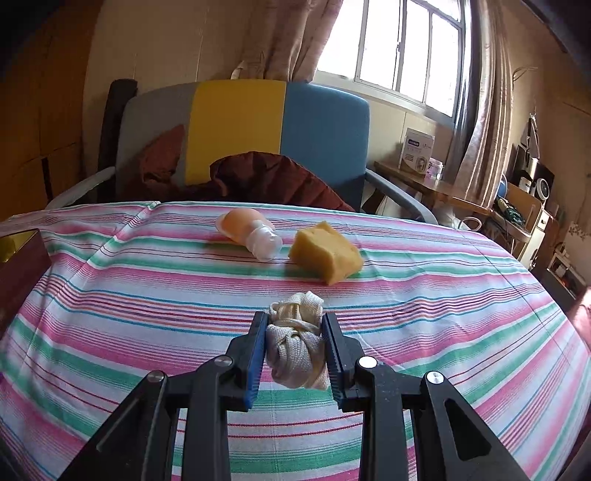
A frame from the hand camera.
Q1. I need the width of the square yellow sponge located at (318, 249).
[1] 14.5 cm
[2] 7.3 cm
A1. 2

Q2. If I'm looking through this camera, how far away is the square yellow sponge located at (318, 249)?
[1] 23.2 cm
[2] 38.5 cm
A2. 1

